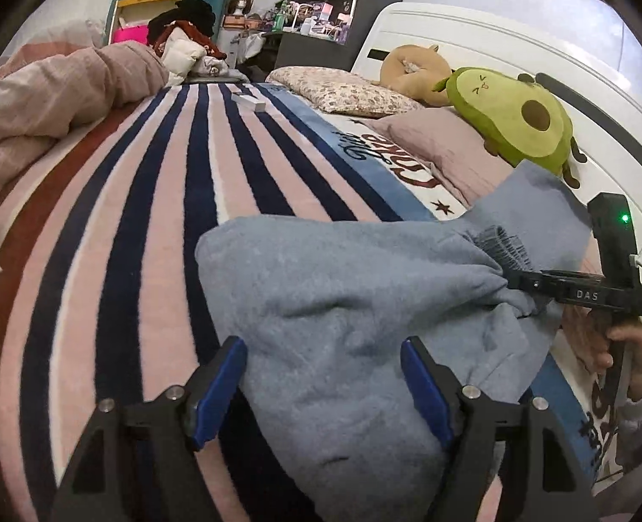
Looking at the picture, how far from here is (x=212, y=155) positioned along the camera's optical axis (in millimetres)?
317

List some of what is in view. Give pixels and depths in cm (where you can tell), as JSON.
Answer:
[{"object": "striped bed blanket", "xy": [164, 206], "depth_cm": 21.7}, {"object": "small white box", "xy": [249, 102], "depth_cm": 54.2}, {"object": "white headboard", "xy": [474, 49]}, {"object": "rumpled pink duvet", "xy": [58, 104]}, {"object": "avocado plush", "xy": [512, 113], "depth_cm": 40.7}]

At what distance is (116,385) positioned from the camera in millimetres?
96

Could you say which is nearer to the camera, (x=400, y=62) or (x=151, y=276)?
(x=151, y=276)

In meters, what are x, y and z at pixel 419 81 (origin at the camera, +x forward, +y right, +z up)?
(0.686, 0.330, 0.615)

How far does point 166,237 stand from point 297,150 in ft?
0.856

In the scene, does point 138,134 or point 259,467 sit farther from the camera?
point 138,134

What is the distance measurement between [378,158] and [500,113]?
35.9cm

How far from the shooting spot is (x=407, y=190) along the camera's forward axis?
0.362 metres

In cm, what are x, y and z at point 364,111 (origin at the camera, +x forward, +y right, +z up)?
(64.6, 12.3, 42.6)

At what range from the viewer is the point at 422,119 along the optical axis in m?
0.501

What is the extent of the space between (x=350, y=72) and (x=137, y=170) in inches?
46.77

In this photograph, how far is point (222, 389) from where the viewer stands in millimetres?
81

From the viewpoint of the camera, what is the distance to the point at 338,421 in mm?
85

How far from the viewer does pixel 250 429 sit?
0.344 ft

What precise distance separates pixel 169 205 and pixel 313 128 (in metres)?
0.372

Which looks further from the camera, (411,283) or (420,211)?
(420,211)

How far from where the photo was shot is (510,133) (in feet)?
1.390
